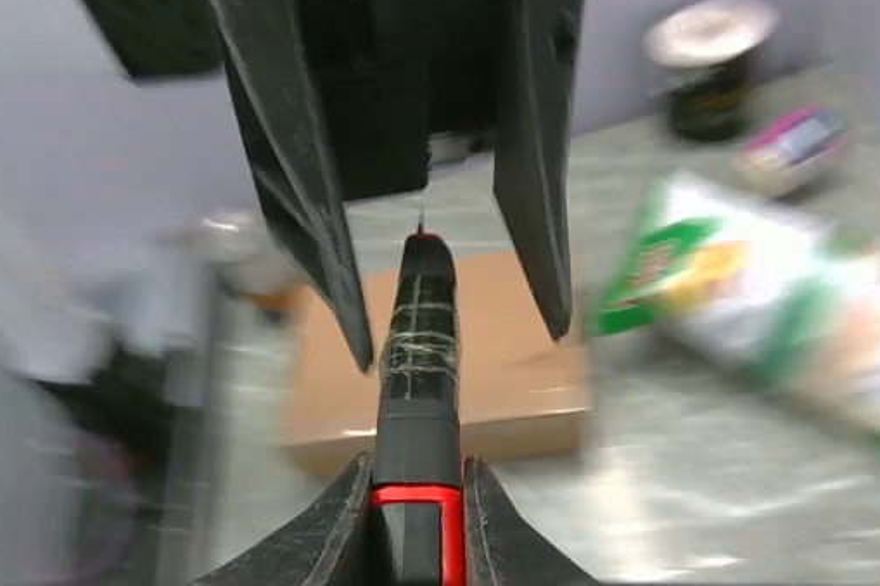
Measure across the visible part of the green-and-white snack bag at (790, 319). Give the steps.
True size ≈ 12.9 cm
Edge pixels: (770, 382), (823, 221)
Apparent size = √((823 − 770)² + (382 − 221)²) = 169 px
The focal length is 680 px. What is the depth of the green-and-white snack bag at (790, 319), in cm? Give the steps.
Distance = focal length × true size / apparent size = 680 × 12.9 / 169 = 51.9 cm
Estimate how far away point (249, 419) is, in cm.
68.4
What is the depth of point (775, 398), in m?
0.547
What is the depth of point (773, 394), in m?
0.547
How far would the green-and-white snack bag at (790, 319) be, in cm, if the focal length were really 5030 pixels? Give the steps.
Distance = focal length × true size / apparent size = 5030 × 12.9 / 169 = 383.9 cm
